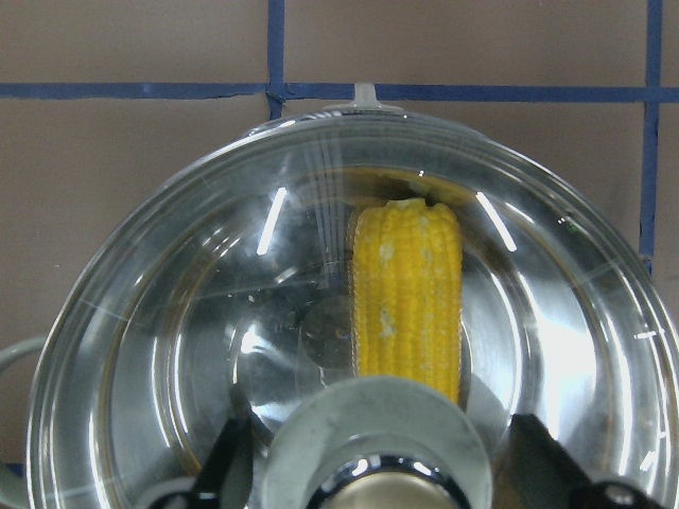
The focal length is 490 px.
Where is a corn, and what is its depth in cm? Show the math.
Position in the image: (406, 265)
Edge pixels: (353, 300), (460, 300)
Apparent size = 460 - 353 = 107 px
True size ≈ 5.0 cm
Depth = focal length * true size / apparent size = 490 * 5.0 / 107 = 22.9 cm
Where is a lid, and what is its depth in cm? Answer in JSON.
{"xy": [220, 288], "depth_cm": 25.5}
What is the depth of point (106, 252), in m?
0.178
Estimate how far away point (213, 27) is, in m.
0.301
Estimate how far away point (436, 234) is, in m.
0.217
